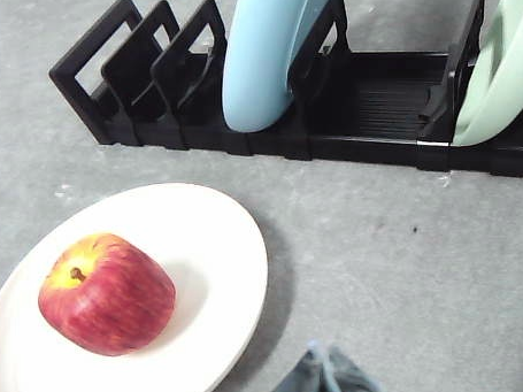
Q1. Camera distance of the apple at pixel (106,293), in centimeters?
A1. 29.0 centimeters.

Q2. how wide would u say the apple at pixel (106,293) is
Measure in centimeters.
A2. 7.5 centimeters.

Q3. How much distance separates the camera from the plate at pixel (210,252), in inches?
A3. 14.5 inches.

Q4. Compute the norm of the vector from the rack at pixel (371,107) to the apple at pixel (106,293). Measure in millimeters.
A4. 255 millimeters.

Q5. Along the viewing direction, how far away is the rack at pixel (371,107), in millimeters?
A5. 425 millimeters.

